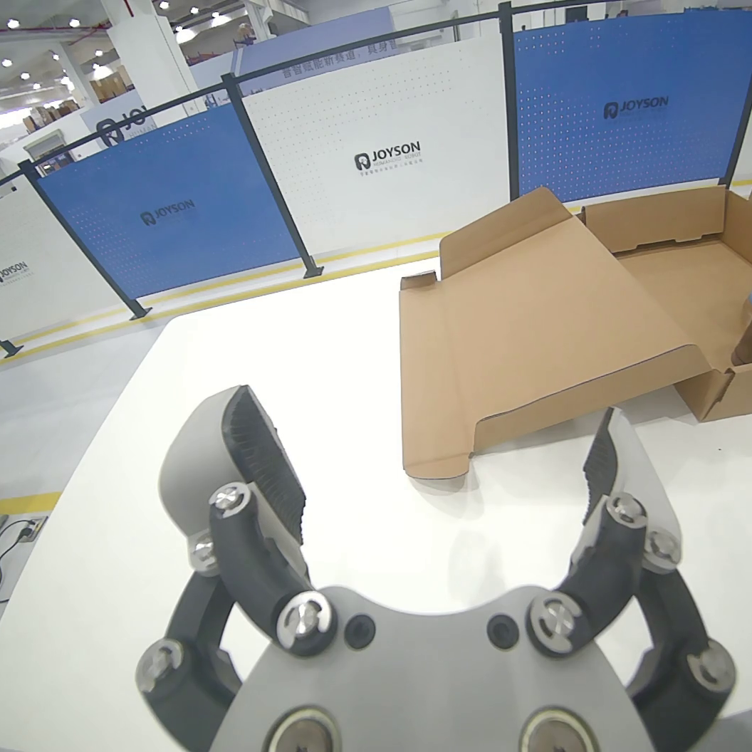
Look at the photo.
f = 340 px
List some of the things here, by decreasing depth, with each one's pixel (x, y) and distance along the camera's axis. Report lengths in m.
blue partition panel: [189, 201], 2.041 m
white partition panel: [406, 147], 1.858 m

